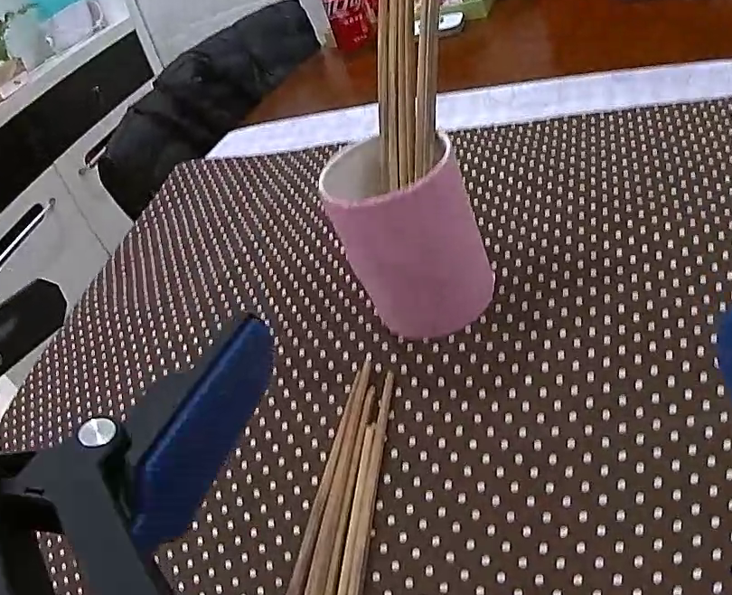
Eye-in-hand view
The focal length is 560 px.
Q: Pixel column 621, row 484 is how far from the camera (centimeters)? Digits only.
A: 23.8
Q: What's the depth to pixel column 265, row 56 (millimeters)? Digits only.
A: 872
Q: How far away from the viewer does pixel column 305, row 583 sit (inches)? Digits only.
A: 10.4
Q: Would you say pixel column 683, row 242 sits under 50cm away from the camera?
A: Yep.
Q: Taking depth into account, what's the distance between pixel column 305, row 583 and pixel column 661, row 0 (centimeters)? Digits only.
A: 79.2
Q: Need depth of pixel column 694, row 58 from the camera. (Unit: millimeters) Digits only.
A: 473
